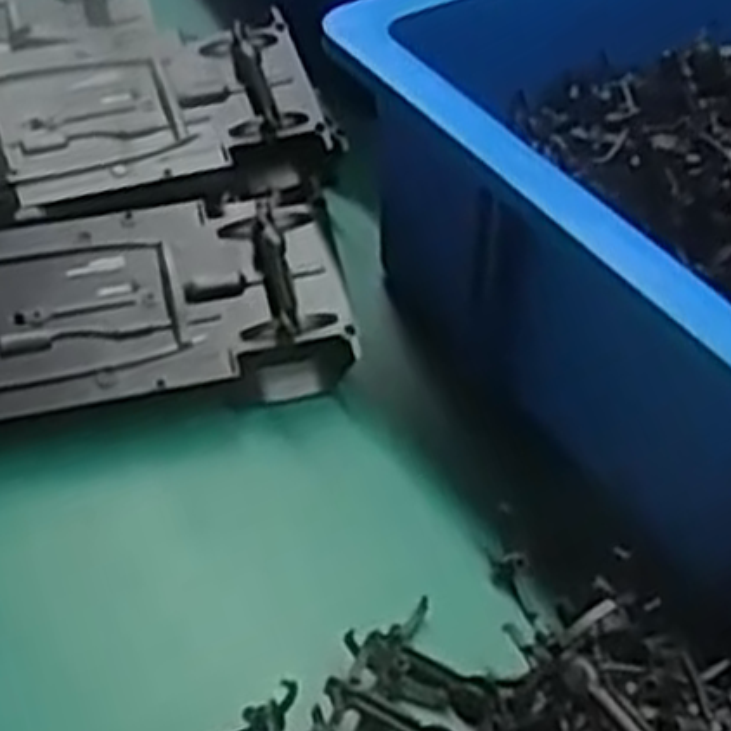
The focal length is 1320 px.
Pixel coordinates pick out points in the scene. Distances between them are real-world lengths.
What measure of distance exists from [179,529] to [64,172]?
0.502 feet

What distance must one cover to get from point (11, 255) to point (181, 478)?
99mm

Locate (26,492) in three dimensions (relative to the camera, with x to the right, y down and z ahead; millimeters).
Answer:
(-114, 43, 451)

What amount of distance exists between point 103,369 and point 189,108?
5.23 inches

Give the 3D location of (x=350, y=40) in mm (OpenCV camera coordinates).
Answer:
(-5, -111, 446)

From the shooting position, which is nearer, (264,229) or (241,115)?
(264,229)

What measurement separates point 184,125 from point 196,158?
0.016 metres

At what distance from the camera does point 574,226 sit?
0.379 m

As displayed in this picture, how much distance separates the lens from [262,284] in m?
0.471

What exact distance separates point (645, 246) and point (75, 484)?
0.209 meters

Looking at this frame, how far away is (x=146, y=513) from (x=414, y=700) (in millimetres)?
112

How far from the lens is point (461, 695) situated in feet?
1.297

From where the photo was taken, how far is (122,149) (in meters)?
0.515

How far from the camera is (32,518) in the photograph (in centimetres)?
44.4

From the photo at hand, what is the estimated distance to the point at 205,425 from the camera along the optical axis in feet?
1.539

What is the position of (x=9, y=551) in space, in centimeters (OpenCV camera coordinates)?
(-11.6, 6.0, 43.6)

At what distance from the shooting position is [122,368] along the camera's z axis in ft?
1.489

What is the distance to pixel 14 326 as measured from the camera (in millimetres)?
451

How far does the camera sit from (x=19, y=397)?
44.7 centimetres

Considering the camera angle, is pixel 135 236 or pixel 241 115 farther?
pixel 241 115
